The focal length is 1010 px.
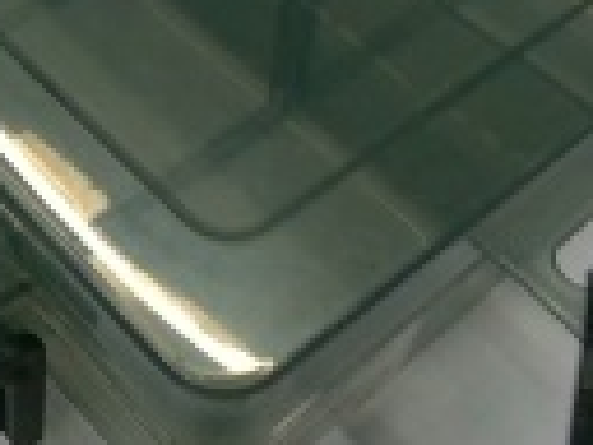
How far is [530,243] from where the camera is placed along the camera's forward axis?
4.88 inches

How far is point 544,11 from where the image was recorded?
20.0 cm

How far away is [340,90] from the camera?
16.7cm

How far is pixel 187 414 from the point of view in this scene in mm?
100

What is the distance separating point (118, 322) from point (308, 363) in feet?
0.065

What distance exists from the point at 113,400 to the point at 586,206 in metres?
0.062

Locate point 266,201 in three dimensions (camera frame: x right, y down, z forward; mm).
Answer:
(-5, -3, 166)

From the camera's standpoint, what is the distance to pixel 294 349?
10.2 cm

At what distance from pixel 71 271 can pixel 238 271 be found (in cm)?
1.8

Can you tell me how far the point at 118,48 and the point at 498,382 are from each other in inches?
3.47

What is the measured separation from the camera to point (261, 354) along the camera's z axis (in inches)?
3.97

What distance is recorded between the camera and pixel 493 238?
0.120 m

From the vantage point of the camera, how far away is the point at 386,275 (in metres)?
0.109

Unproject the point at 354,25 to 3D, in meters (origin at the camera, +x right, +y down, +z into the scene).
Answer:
(0.008, -0.030, 0.160)

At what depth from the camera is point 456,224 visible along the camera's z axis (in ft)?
0.380

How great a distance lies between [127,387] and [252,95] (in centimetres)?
8.4

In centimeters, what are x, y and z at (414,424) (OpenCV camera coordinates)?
(1.7, 2.9, 14.7)
